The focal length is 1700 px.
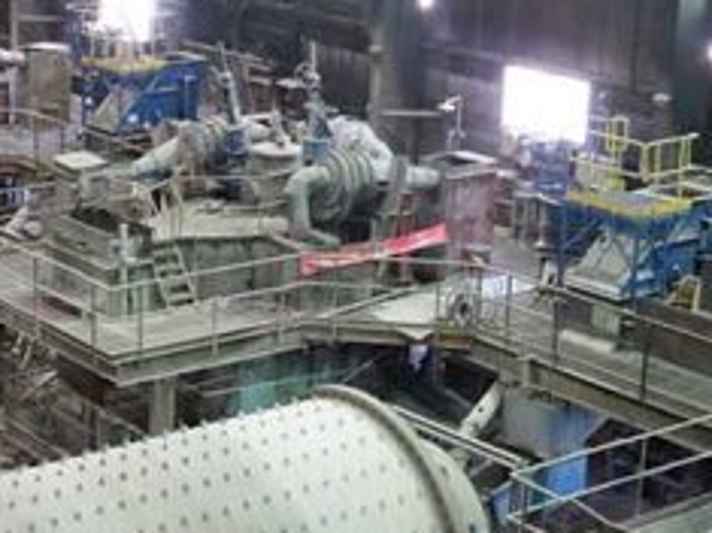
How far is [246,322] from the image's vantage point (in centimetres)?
1792

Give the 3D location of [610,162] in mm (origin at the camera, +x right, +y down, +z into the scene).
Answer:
(2617, -1082, 18245)

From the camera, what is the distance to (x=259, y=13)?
117ft

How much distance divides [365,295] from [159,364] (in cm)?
309

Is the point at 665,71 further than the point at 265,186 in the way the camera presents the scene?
Yes

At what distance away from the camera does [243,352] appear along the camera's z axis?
17.7 metres

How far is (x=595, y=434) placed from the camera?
19.1 meters

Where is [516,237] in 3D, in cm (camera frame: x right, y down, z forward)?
(207, -37, 2275)

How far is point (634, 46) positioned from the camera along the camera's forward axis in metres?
28.7

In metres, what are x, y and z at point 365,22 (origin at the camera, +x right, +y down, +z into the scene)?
(0.14, -4.74, 33.50)

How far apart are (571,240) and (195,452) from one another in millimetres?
6837

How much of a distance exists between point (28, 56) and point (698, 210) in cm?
1135

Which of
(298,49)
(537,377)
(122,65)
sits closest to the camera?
(537,377)

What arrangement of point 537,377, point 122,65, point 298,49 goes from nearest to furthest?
point 537,377
point 122,65
point 298,49

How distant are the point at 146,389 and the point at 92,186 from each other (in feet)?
11.3

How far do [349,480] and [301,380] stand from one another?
18.5 ft

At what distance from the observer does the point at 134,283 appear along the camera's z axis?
17556mm

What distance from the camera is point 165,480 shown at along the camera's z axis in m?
12.3

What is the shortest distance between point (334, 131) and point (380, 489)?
8.21 metres

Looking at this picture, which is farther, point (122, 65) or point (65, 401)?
point (122, 65)

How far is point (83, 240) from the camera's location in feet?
60.5

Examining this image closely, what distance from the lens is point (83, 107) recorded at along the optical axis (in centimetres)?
2617

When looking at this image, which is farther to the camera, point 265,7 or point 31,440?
point 265,7
